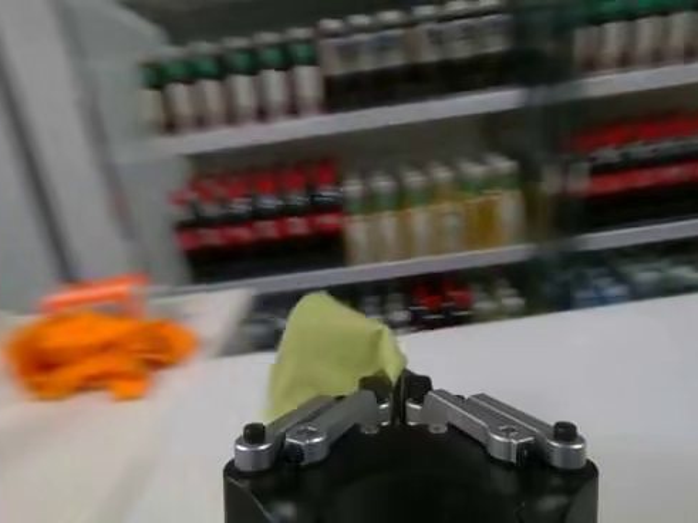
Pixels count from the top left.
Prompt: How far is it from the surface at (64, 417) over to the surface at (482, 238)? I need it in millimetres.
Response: 926 mm.

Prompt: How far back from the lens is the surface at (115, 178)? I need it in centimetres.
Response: 102.5 cm.

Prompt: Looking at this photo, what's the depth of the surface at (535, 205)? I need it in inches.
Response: 42.6 in.

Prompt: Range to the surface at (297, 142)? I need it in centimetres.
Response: 138.7 cm.

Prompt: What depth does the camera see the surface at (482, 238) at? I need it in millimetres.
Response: 1157 mm.

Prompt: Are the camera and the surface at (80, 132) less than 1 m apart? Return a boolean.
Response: False

